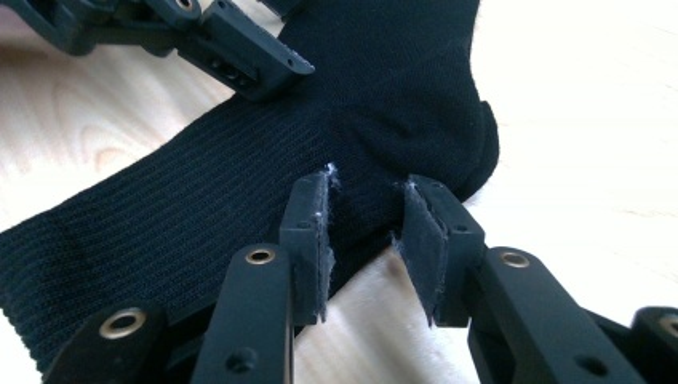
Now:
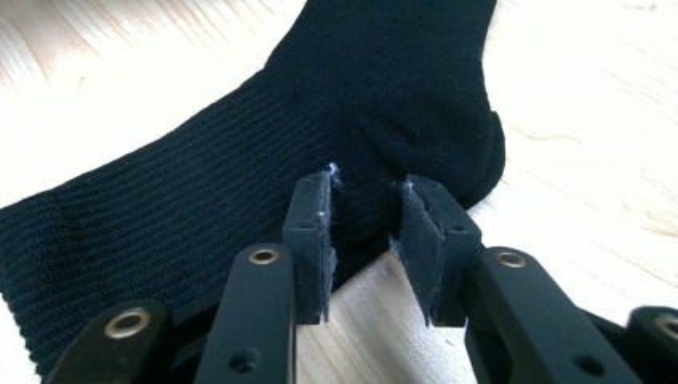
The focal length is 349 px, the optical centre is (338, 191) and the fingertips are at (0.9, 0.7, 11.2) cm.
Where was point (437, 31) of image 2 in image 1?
[423, 24]
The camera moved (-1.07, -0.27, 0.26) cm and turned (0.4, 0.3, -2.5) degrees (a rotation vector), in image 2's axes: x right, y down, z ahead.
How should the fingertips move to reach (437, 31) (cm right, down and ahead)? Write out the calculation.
In image 1: (423, 24)
Lens distortion: small
Without the rotation = (423, 24) rotated by (-0.4, -0.3, 2.5) degrees = (428, 31)
Parallax in x = 428 - 437 = -9 px, too small to triangulate
Estimated depth ≈ 14.2 cm
Right of the camera = (x - centre x) × depth / focal length = (437 - 338) × 14.2 / 349 = 4.0 cm
Down from the camera = (y - centre y) × depth / focal length = (31 - 191) × 14.2 / 349 = -6.5 cm
Offset = (right, down, depth) - fingertips = (4.0, -6.5, 14.2) - (0.9, 0.7, 11.2) = (3.1, -7.2, 3.0) cm
Between the fingers? no
